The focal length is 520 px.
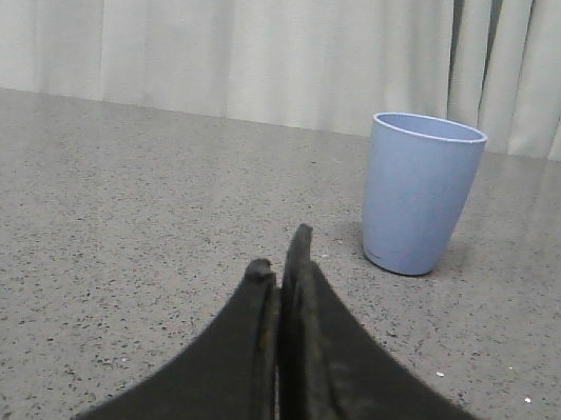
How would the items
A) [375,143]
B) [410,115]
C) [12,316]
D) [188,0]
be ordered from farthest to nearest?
1. [188,0]
2. [410,115]
3. [375,143]
4. [12,316]

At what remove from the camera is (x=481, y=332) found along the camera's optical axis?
1.042 ft

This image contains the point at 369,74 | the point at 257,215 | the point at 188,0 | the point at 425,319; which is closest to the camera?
the point at 425,319

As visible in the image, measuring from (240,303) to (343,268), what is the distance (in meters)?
0.277

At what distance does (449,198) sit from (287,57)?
1.570 ft

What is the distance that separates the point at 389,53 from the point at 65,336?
634 mm

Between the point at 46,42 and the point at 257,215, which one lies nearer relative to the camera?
the point at 257,215

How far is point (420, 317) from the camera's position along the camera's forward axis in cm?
32.4

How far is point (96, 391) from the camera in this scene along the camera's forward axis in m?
0.232

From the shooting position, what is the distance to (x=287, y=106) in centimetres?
78.3

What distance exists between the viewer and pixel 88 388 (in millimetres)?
232

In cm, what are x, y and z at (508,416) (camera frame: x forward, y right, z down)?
(25.2, 10.8, 9.8)

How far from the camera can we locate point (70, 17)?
722mm

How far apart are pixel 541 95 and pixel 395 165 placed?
57.4 cm

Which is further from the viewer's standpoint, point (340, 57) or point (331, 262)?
point (340, 57)

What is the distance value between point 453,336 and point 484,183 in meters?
0.372

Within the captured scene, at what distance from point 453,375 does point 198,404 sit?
9.54 inches

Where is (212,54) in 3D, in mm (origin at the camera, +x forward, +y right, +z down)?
(750, -100, -229)

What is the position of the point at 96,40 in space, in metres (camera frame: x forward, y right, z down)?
(0.735, -0.263, -0.243)

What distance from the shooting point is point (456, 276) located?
384 mm

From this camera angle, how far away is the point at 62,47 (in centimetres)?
73.8

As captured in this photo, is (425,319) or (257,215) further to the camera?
(257,215)

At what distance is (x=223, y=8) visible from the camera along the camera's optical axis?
0.727 m
